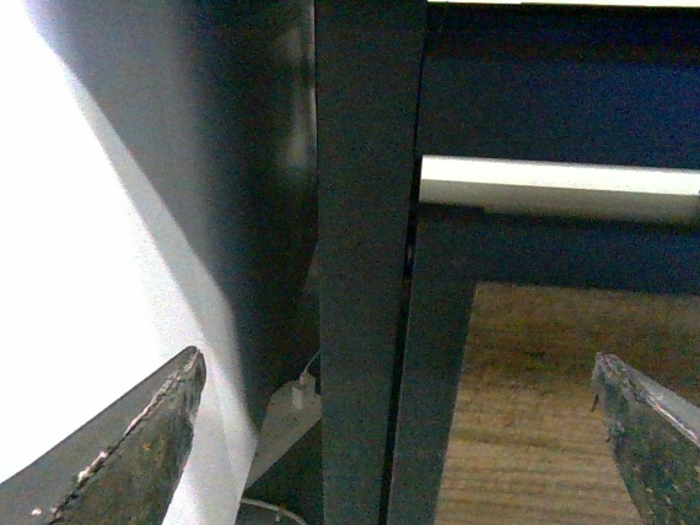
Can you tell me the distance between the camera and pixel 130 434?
74 mm

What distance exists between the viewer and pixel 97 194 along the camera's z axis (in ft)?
0.686

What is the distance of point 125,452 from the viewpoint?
0.073 m

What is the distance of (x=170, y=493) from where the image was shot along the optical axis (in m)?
0.088

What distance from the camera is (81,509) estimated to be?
0.064 m

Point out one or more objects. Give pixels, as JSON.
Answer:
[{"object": "wall", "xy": [48, 271]}]

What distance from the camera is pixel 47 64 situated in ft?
0.576

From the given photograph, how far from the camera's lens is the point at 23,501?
6.1 cm

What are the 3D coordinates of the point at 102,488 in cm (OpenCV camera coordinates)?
(-3.5, 3.2, 6.8)

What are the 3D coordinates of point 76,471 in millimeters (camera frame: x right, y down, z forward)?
(-37, 28, 66)

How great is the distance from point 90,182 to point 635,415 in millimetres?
207

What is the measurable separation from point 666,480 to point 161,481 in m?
0.085

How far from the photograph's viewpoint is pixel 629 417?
88mm

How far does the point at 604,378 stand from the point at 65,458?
3.71 inches
